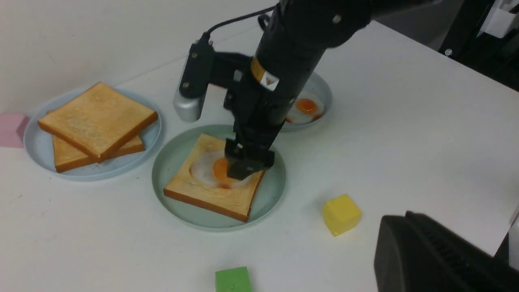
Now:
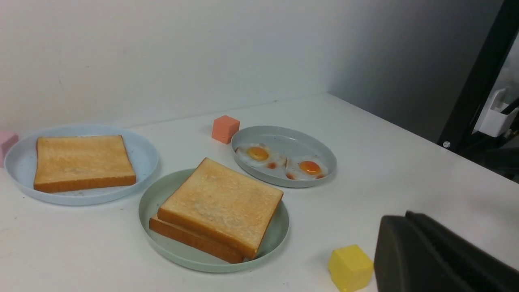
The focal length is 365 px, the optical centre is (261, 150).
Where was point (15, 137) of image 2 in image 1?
[26, 118]
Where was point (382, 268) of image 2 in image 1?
on the gripper
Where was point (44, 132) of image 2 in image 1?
[50, 104]
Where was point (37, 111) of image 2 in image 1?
[37, 86]
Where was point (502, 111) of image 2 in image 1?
[510, 10]
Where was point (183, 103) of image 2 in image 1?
[176, 45]
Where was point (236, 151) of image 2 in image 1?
hidden
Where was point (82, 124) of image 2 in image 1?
[83, 89]
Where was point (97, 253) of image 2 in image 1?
[125, 224]
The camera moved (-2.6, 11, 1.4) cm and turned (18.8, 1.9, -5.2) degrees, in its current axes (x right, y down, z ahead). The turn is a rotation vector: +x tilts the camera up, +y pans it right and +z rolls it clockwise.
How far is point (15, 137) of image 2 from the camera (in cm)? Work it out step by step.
In image 1: (26, 118)
Lens distortion: small
Without the rotation = (26, 118) rotated by (-18.8, -1.9, 5.2) degrees = (3, 217)
Parallax in y = 217 - 137 = 80 px
Pixels from centre = 217 - 150 = 67 px
Depth = (focal length × move down - pixels from centre × move ahead) / parallax = (365 × 11 - 67 × 1.4) / 80 = (4015 - 93.8) / 80 = 3921.2 / 80 = 49.0 cm
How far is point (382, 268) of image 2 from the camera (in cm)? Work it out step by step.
In image 1: it moves with the camera, so can't triangulate
Estimated depth ≈ 10.9 cm
